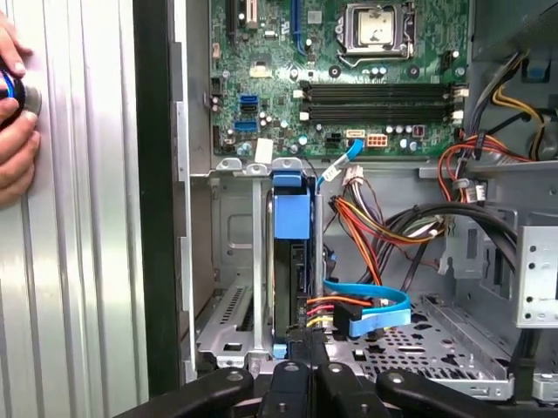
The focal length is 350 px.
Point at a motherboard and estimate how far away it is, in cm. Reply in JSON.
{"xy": [312, 76], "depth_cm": 33.2}
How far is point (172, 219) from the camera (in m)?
0.19
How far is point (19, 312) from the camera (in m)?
0.39
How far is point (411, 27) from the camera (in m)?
0.32
